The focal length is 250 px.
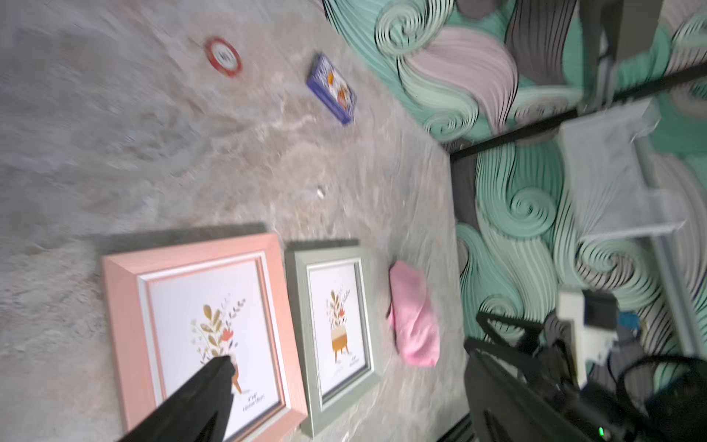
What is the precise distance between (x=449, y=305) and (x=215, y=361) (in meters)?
0.655

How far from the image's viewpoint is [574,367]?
0.266 meters

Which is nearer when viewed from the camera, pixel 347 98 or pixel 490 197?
pixel 347 98

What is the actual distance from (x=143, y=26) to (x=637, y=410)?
1.961 feet

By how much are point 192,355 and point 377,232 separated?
316 millimetres

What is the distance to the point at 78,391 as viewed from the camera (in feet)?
0.544

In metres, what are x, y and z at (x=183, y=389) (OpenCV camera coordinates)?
(-0.050, 0.047, 0.074)

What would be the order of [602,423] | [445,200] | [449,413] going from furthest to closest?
[445,200] > [449,413] > [602,423]

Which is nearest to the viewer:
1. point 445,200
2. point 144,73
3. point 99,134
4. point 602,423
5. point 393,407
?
point 99,134

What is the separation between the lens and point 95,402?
0.560ft

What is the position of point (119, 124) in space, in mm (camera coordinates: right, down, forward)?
(-191, -77, 205)

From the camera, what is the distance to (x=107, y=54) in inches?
8.11

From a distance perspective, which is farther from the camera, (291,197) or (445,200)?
(445,200)

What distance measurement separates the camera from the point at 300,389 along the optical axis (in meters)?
0.279

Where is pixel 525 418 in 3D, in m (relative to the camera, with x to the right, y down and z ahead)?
(0.046, 0.048, 0.064)

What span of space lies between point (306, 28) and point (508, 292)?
791 mm

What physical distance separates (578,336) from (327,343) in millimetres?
284

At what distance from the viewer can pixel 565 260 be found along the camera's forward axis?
0.655 metres

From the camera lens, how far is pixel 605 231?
57.2 cm

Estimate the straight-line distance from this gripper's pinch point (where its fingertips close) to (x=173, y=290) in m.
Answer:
0.189

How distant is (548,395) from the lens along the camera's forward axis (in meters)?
0.257

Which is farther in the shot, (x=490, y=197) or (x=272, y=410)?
(x=490, y=197)

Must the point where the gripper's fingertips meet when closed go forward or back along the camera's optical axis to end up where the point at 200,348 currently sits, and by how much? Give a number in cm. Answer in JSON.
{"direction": "forward", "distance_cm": 12.4}

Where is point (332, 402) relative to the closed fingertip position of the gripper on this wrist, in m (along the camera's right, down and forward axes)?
(-0.023, 0.165, 0.222)

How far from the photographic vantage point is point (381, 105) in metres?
0.549

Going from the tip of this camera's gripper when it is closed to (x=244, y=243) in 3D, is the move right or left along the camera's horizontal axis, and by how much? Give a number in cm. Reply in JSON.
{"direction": "left", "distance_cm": 11.0}

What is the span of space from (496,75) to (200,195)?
673 mm
